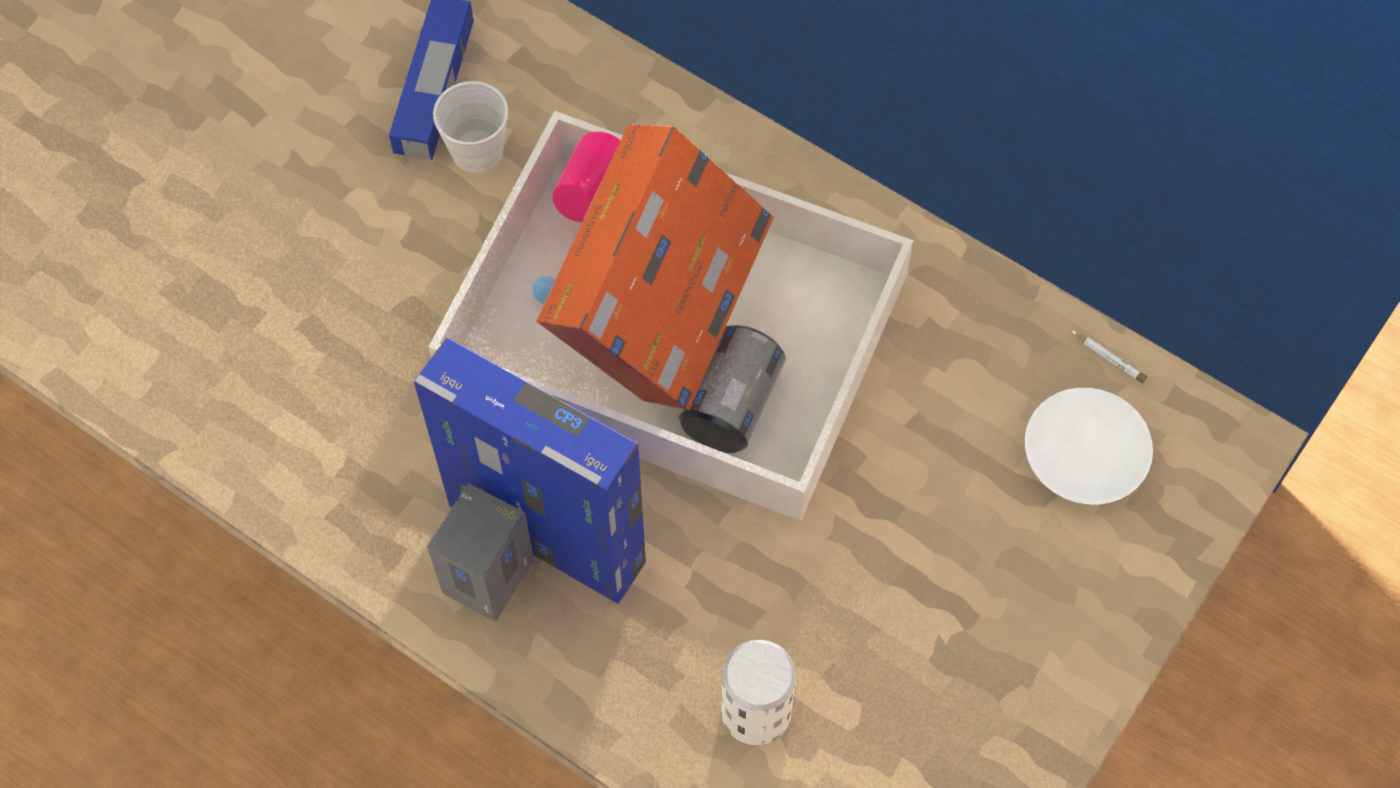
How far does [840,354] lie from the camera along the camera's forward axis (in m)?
2.131

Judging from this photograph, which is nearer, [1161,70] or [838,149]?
[1161,70]

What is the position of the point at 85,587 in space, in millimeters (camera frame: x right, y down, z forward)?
(-857, 270, 2896)

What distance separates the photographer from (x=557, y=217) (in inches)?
86.63

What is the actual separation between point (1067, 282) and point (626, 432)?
3.315 feet

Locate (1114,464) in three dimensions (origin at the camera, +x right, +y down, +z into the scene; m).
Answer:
(0.415, 0.071, 2.078)

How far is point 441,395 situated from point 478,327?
1.167 feet

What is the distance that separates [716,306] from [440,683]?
0.999 metres

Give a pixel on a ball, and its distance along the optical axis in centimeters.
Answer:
(542,288), 213.3 centimeters

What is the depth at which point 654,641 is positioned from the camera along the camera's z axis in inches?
78.85

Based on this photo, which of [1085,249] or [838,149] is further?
[838,149]

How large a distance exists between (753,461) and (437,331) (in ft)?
1.117

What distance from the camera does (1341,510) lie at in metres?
2.946

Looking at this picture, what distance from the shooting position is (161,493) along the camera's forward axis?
9.701 ft

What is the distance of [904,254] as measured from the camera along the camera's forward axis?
2099 millimetres

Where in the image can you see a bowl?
[1088, 446]

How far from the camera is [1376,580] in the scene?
2.901 meters

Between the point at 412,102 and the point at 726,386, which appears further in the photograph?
the point at 412,102

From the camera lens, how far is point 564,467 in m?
1.769
